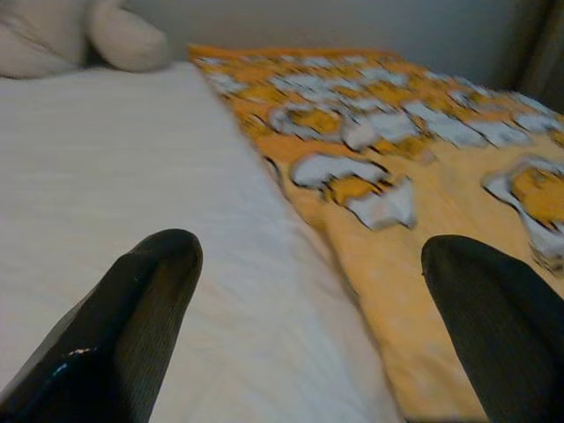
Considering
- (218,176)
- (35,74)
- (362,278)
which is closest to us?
(362,278)

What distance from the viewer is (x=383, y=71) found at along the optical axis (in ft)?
3.72

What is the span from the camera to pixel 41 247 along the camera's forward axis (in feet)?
1.24

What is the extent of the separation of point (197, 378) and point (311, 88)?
792 millimetres

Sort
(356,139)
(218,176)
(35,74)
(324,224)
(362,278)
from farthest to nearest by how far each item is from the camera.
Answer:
(35,74)
(356,139)
(218,176)
(324,224)
(362,278)

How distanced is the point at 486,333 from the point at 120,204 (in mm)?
460

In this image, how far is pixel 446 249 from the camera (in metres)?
0.09

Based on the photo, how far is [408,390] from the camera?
270mm

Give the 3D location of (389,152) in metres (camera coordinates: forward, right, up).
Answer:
(0.594, 0.172, 0.099)

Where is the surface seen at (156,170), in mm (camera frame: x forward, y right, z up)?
(536, -194, 63)

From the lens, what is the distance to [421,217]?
413 millimetres

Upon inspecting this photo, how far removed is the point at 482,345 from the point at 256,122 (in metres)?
0.66

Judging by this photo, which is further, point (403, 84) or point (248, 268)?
point (403, 84)

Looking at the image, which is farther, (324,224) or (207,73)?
(207,73)

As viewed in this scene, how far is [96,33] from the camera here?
94.0 centimetres

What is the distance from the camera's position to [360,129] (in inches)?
26.72

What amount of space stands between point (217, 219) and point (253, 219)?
0.04 meters

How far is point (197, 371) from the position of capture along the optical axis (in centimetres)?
27.7

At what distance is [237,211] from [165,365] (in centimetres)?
38.1

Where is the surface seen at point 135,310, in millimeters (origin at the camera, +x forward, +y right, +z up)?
(63, -27, -17)

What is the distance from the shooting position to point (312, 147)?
605mm

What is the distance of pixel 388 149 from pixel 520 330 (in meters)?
0.57

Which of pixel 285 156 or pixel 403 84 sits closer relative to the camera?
pixel 285 156
